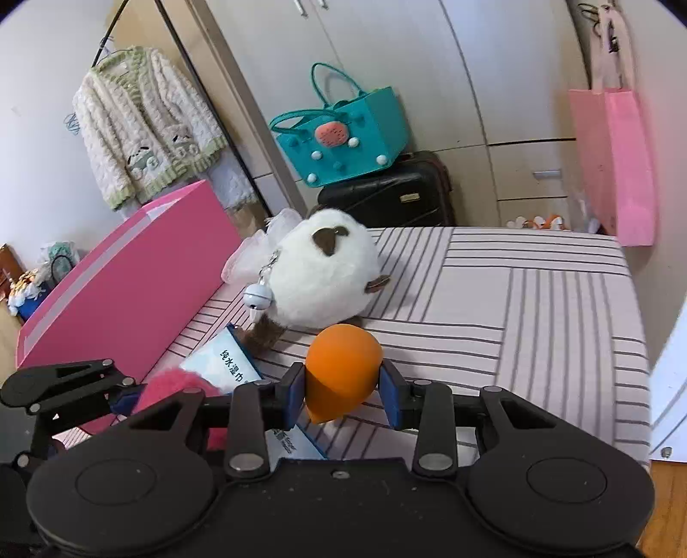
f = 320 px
Assess if the point at (170, 288) is at a larger distance from the camera than the point at (266, 46). Write 1 for yes and 0 for no. 0
What's nearer the camera in this picture, the point at (76, 372) or the point at (430, 94)? The point at (76, 372)
How far does the camera sit from the point at (229, 127)? Roughly is fine. Don't use digits. One hundred nineteen centimetres
Which of the two, the point at (430, 80) or the point at (551, 401), is further from the camera? The point at (430, 80)
Estimate how far the point at (229, 127) lies from the point at (551, 401) in the physical scene. Roughly is fine. Don't use digits. One hundred forty-four centimetres
